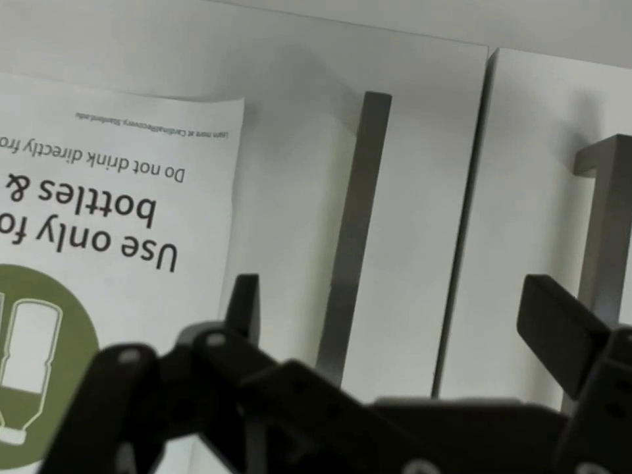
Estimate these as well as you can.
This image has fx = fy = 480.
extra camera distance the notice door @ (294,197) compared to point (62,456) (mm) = 158
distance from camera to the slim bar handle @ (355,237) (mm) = 211
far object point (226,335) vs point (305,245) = point (305,245)
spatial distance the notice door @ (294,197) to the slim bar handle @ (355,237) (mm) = 42
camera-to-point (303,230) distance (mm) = 235
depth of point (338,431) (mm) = 80
